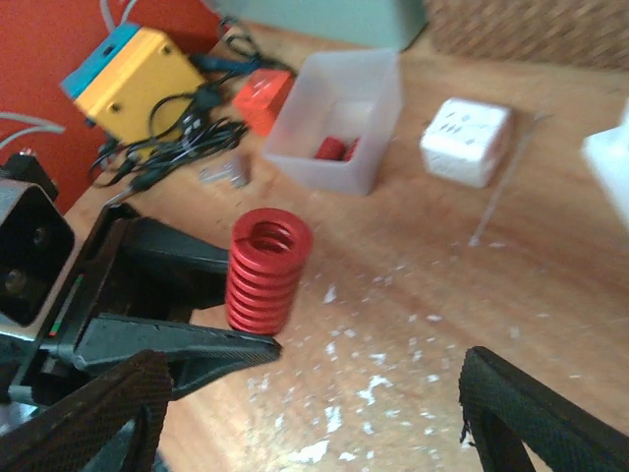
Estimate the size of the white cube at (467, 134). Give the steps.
Actual size ≈ 7.3 cm
Edge pixels: (453, 180), (477, 102)
Size in the image = √((477 − 453)² + (180 − 102)²) = 82 px
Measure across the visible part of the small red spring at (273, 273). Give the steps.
Actual size ≈ 2.7 cm
Edge pixels: (229, 263), (299, 279)
Size in the image = √((299 − 229)² + (279 − 263)²) = 72 px
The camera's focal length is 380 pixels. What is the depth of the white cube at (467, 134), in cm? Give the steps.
Distance = focal length × actual size ÷ size in the image = 380 × 7.3 ÷ 82 = 33.8 cm
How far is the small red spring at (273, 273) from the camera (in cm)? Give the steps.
Distance = focal length × actual size ÷ size in the image = 380 × 2.7 ÷ 72 = 14.2 cm
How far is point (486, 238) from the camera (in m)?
0.341
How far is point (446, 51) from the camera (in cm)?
43.9
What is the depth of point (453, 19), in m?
0.397
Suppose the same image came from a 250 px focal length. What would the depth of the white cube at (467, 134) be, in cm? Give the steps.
Distance = focal length × actual size ÷ size in the image = 250 × 7.3 ÷ 82 = 22.3 cm
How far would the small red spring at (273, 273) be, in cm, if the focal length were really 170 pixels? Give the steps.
Distance = focal length × actual size ÷ size in the image = 170 × 2.7 ÷ 72 = 6.4 cm
